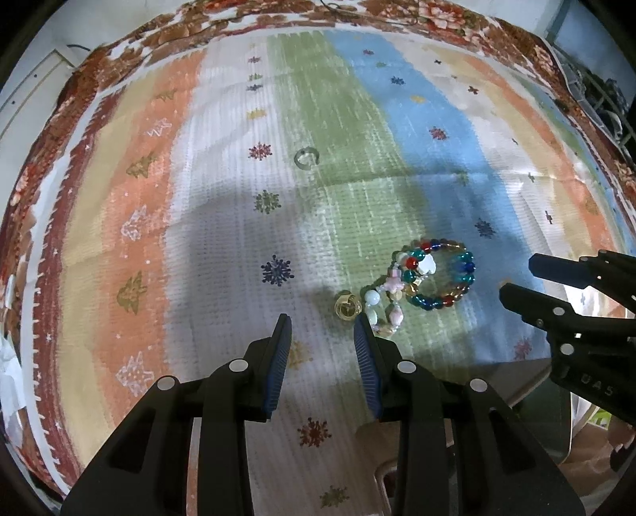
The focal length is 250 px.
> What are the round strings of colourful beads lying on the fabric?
They are beaded bracelets.
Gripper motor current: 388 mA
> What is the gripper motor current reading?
388 mA
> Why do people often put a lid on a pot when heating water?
A lid keeps heat in, so the water boils sooner.
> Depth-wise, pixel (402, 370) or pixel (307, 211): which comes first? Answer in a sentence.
The closer one is pixel (402, 370).
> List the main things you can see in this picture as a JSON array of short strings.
["striped cloth", "beaded bracelets", "rings", "black gripper fingers", "patterned brown fabric"]
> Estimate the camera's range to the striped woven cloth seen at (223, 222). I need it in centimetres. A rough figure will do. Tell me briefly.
Depth: 18 cm.
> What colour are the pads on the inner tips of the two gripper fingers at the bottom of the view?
The pads on the fingertips are blue.
